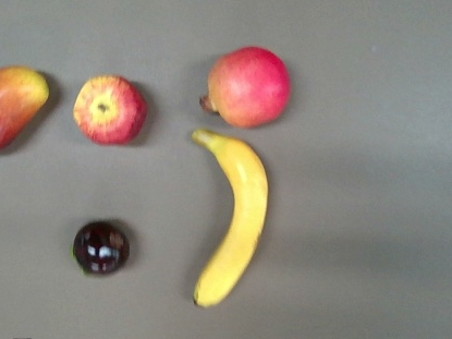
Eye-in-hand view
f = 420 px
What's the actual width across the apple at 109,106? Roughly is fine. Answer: 7 centimetres
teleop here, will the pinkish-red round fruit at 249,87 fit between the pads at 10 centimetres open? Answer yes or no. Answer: yes
